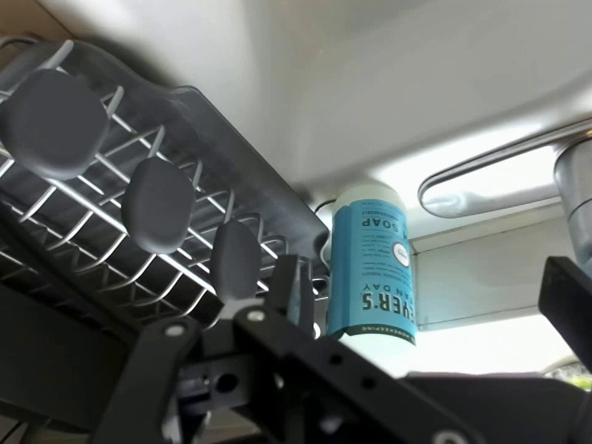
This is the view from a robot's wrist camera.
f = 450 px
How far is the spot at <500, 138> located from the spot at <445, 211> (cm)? 7.8
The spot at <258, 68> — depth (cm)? 29.4
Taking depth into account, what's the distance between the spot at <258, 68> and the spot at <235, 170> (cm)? 8.1
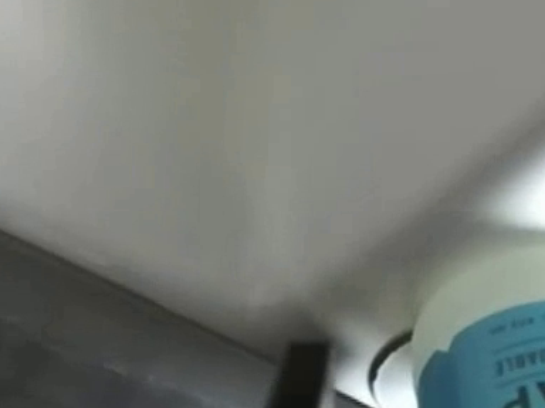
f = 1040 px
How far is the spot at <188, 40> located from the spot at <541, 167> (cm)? 7.3
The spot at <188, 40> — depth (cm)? 19.2
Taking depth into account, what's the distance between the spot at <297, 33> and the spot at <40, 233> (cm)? 7.8
